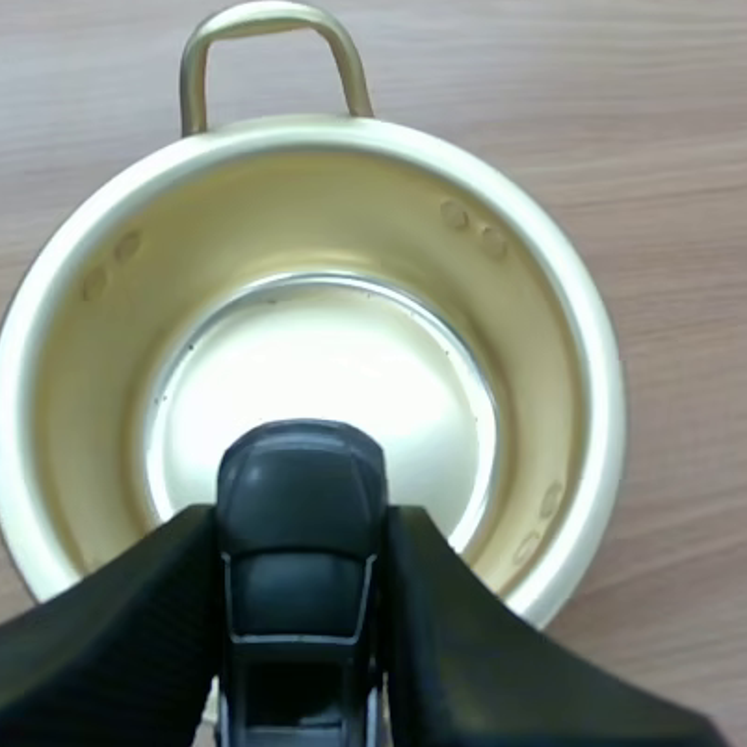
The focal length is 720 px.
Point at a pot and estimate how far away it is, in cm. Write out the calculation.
Position in the image: (38, 285)
Opposite edges: (17, 293), (611, 324)
Apparent size = sqrt((611 - 17)^2 + (324 - 293)^2) = 595 px
True size ≈ 16.1 cm
Depth = focal length * true size / apparent size = 720 * 16.1 / 595 = 19.5 cm
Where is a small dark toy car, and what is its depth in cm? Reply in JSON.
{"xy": [301, 576], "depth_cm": 10.5}
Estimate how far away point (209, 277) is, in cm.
24.3
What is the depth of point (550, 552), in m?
0.18
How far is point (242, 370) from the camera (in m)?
0.25
